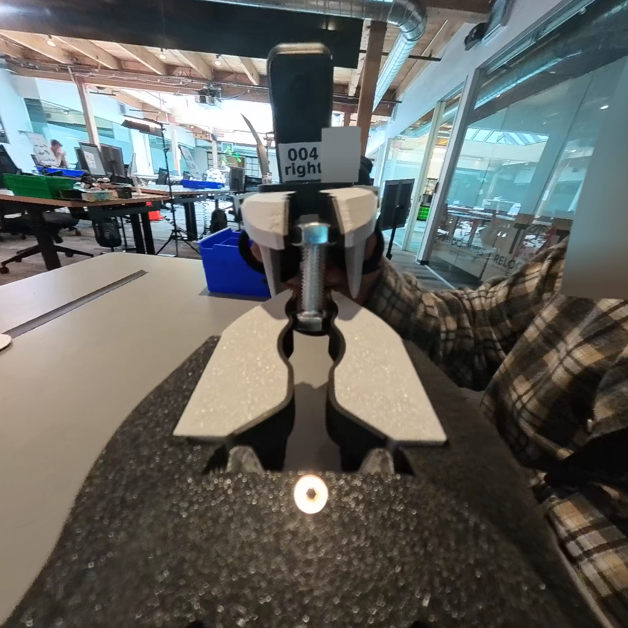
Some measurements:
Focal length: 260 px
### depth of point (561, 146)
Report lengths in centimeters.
224.3 cm

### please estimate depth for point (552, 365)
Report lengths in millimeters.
258 mm

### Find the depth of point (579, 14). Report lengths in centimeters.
207.6 cm

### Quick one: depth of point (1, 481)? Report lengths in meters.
0.193 m

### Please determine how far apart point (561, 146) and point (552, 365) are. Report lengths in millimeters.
3103 mm

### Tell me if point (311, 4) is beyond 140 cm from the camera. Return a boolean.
true

